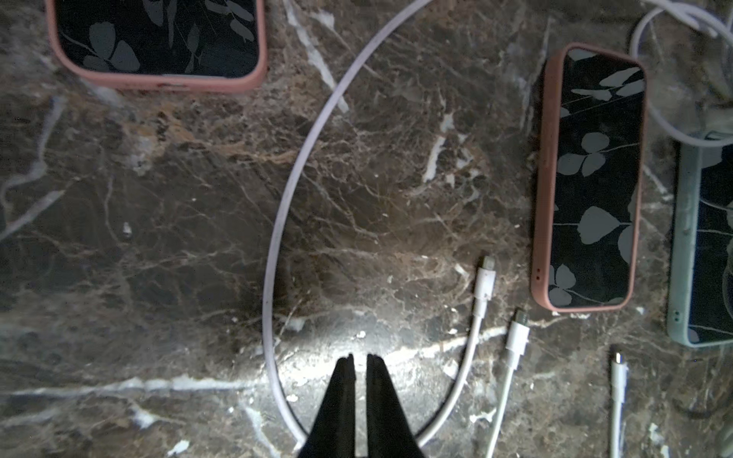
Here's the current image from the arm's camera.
* **fingers to the pink-cased phone at pixel [594, 104] forward along the tool axis:** 106 mm
* **jaw alignment to the pink-cased phone at pixel [594, 104]:** right by 142 mm, up by 78 mm
